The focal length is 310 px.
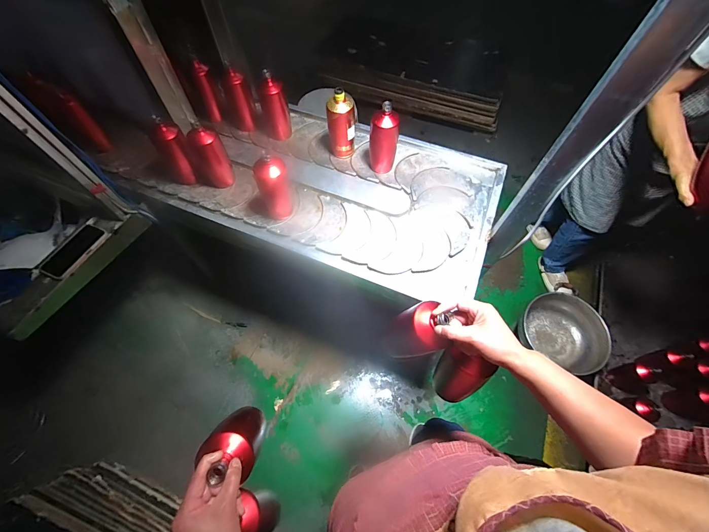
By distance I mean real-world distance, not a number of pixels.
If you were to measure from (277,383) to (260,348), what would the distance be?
181mm

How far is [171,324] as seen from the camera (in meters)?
1.480

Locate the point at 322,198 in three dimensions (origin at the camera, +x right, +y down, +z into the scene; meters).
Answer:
(-0.095, -0.204, 0.942)

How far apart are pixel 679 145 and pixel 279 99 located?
3.557ft

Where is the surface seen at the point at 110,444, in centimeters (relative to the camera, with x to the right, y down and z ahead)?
(-100.9, 73.7, 129.4)

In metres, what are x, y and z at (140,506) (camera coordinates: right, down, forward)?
(-0.618, 0.694, 0.905)

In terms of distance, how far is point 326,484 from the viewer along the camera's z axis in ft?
3.871

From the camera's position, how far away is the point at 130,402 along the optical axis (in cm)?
137.2

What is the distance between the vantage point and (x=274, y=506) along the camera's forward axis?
57.1 cm

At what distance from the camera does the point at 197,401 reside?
133.9 cm

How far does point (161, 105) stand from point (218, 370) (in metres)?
1.036

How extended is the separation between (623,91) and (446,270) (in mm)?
474

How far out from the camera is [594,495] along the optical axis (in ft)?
0.716

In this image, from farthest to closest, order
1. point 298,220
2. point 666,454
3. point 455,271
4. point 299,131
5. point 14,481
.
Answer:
point 14,481
point 299,131
point 298,220
point 455,271
point 666,454

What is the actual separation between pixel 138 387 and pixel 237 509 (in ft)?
4.323

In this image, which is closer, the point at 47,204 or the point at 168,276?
the point at 47,204

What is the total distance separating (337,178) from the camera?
96.2 cm

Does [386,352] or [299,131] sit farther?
[386,352]

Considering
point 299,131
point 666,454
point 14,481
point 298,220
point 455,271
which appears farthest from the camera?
point 14,481

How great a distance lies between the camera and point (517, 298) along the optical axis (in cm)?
152.9

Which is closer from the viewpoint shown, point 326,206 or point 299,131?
point 326,206

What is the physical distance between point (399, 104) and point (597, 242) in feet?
4.662

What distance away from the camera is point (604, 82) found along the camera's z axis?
0.480m
